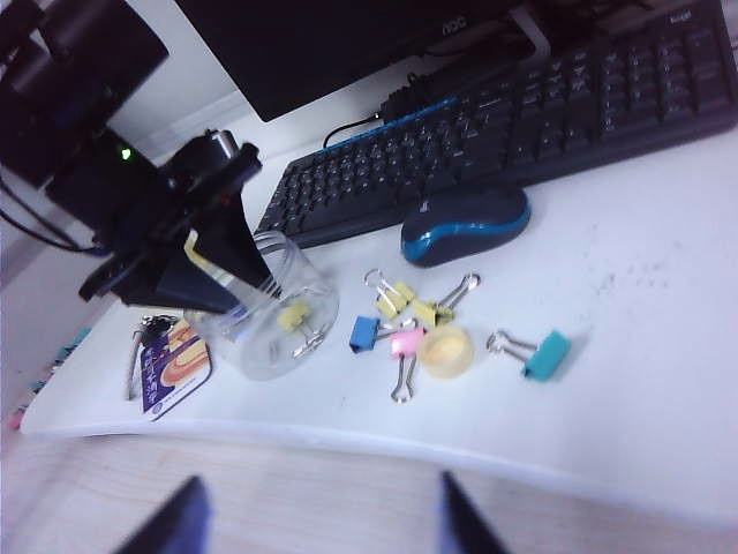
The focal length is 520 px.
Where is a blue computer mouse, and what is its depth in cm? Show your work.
Location: (452, 225)
Endpoints: (401, 240), (528, 202)
Size in the image = sqrt((528 - 401)^2 + (240 - 202)^2) = 133 px
True size: about 9.3 cm
Depth = focal length * true size / size in the image = 520 * 9.3 / 133 = 36.4 cm
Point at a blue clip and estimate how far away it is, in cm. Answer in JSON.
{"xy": [549, 352], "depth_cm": 26.8}
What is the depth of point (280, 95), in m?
0.600
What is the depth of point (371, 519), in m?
0.335
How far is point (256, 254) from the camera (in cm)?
37.4
